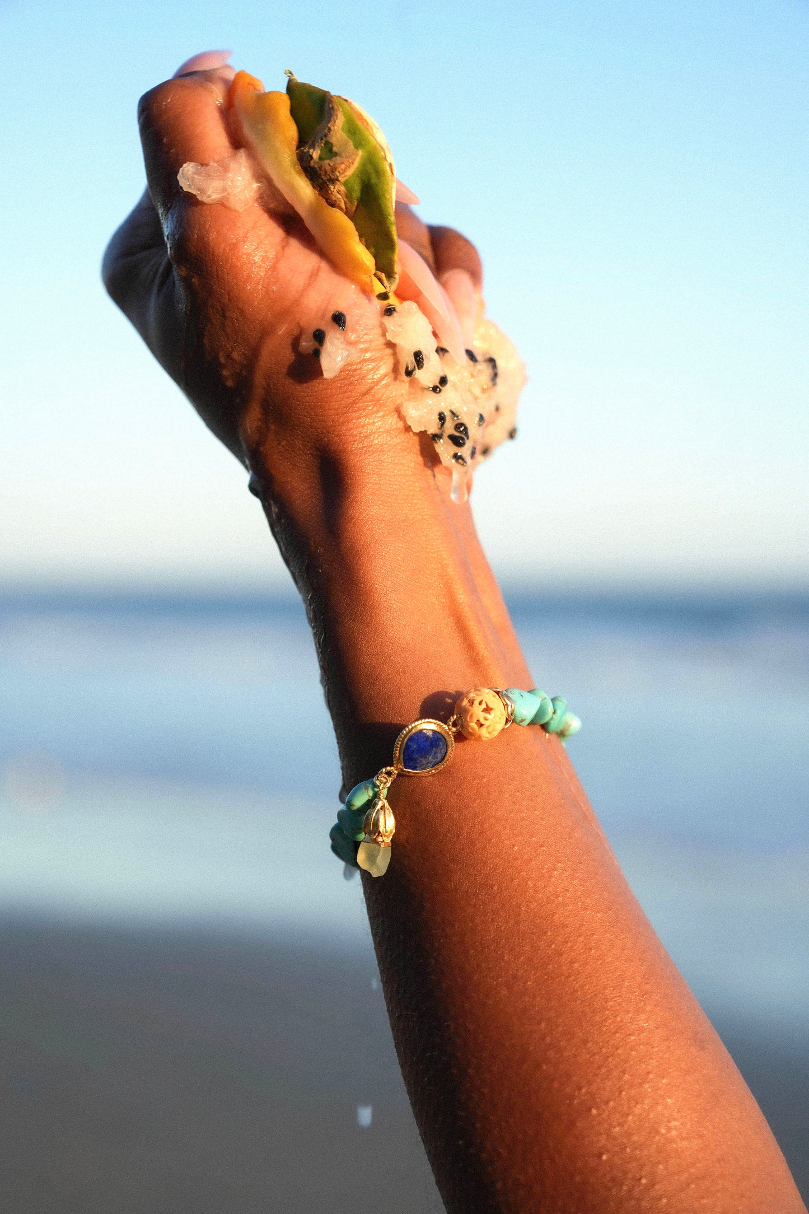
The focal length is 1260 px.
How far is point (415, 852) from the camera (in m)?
0.29
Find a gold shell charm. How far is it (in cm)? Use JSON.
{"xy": [376, 838], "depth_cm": 29.3}
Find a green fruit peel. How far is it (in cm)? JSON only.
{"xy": [350, 168], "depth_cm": 34.6}
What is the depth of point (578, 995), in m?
0.27
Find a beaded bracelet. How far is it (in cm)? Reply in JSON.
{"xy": [433, 755], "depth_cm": 29.4}
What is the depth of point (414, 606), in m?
0.32
